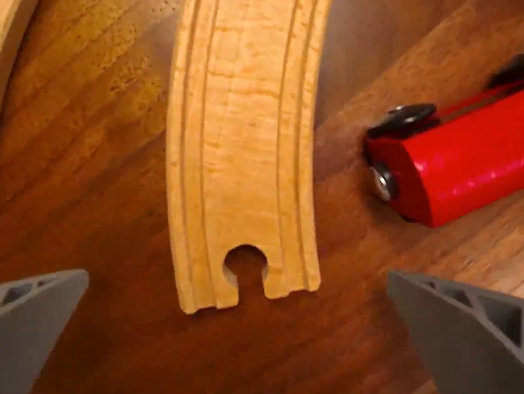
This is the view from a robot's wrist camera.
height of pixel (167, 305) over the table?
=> ~0 mm
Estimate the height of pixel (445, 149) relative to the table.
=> ~37 mm
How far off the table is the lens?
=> ~135 mm
